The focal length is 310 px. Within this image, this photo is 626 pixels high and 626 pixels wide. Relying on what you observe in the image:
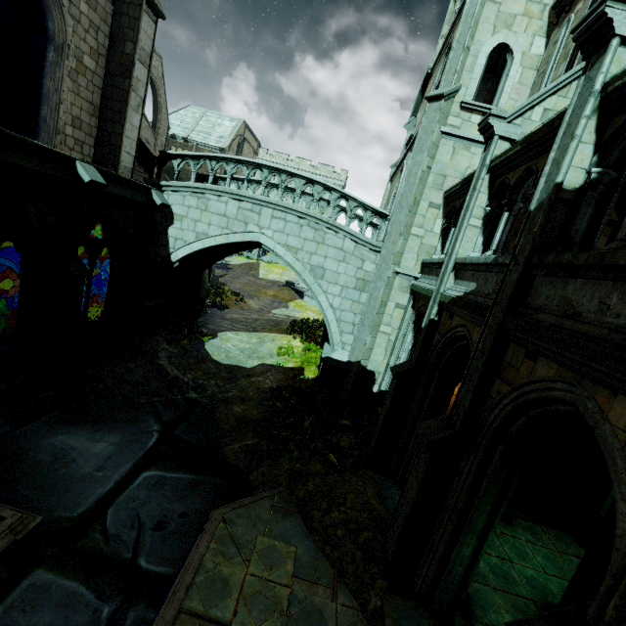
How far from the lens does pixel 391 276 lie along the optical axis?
36.5 ft

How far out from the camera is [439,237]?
10953 millimetres

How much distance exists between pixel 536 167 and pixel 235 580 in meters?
8.92

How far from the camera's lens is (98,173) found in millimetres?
8453

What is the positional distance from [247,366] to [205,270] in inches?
223

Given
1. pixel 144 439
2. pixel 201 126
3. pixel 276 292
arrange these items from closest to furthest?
pixel 144 439 → pixel 276 292 → pixel 201 126

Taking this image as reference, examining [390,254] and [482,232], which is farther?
[390,254]

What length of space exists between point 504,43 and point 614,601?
13.6 meters

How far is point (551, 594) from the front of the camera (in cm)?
643

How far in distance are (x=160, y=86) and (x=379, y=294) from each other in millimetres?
40508

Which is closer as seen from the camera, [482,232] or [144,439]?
[482,232]

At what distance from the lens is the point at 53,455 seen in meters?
6.97

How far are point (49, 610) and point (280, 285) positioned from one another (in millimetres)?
34785

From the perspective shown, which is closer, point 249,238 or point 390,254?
point 390,254

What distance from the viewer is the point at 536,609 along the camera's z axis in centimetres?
599

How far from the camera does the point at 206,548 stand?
5.57m

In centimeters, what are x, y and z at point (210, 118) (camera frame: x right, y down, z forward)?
(-1565, -2974, 4794)

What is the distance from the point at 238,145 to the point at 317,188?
4497 centimetres

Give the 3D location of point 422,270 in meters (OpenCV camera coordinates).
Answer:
(3.90, -1.52, 11.19)

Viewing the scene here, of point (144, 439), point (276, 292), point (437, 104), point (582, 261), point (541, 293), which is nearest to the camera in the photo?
point (582, 261)

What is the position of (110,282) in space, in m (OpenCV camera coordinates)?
(-7.35, -1.12, 11.33)

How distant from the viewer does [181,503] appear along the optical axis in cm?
670

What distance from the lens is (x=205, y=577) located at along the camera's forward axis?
5.09m
